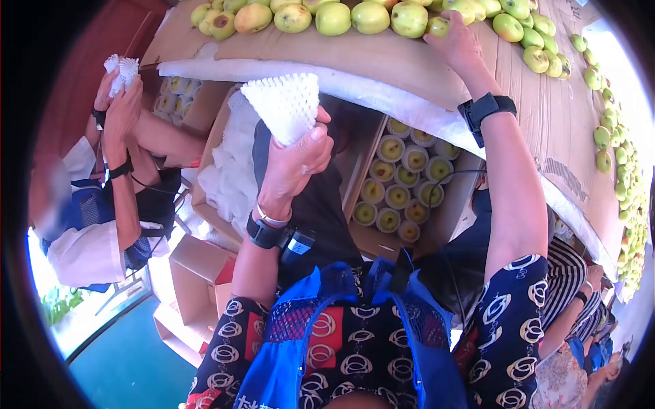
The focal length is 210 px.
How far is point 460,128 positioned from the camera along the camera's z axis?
0.927ft

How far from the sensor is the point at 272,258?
11.28 inches

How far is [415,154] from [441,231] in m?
0.239

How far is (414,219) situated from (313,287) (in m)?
0.472

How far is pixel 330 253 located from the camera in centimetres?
33.3

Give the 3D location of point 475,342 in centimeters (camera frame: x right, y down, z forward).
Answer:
(13.9, 14.3, 16.2)

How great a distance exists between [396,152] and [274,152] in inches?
17.98

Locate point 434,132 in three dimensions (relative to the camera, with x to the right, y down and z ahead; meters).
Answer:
(0.139, -0.126, 0.298)

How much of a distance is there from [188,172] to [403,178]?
3.209ft

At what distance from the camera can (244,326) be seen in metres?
0.231

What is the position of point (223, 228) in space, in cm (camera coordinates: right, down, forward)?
(-37.2, 5.0, 55.0)

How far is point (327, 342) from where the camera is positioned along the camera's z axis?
20.9 cm

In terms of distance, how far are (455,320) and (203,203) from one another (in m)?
0.743

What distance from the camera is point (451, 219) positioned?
0.520 meters

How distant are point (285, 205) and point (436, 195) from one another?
0.488 m

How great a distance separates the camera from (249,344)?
212mm

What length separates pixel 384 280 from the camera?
33.2cm

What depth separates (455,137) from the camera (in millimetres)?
293
